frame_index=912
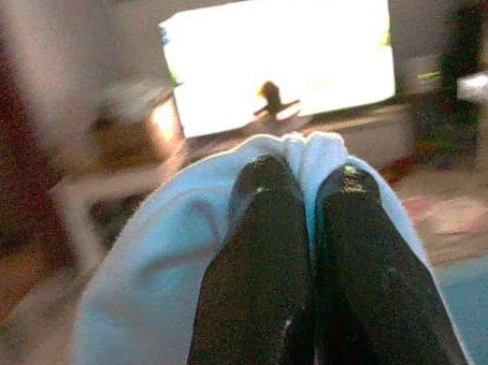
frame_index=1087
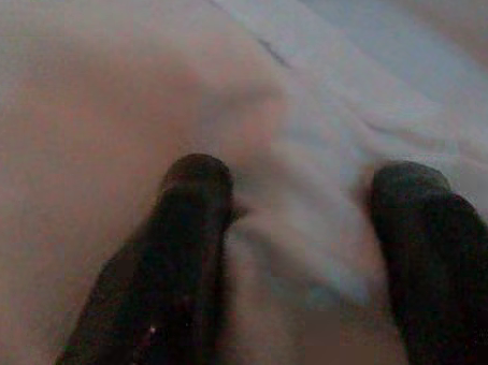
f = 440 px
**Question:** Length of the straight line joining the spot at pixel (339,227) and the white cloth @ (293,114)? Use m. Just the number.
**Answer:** 0.026

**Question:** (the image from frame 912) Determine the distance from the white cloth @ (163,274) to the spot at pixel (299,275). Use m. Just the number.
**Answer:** 0.047

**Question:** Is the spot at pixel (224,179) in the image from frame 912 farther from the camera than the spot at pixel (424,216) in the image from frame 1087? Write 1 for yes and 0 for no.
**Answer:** 1

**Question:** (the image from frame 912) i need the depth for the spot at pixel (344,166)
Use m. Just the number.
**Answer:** 0.085

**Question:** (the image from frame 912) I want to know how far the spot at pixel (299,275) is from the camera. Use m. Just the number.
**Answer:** 0.061

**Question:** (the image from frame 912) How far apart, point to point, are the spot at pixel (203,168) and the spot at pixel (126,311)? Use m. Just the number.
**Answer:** 0.038

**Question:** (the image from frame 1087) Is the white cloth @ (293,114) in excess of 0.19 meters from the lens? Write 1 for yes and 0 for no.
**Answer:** 0

